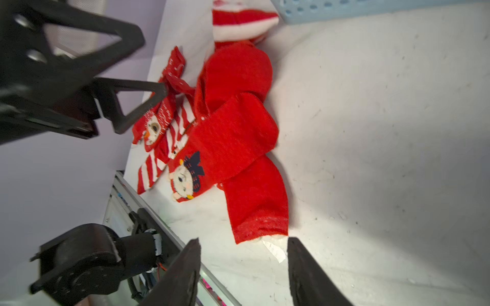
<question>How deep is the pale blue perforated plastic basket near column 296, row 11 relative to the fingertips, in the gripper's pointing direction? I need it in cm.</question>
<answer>The pale blue perforated plastic basket near column 296, row 11: 17.8 centimeters.</answer>
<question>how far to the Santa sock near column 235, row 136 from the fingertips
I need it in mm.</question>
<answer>140 millimeters in a straight line.</answer>
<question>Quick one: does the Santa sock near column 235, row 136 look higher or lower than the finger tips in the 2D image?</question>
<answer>The Santa sock near column 235, row 136 is higher in the 2D image.</answer>
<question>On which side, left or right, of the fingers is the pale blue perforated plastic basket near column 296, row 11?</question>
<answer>Easy: right.</answer>
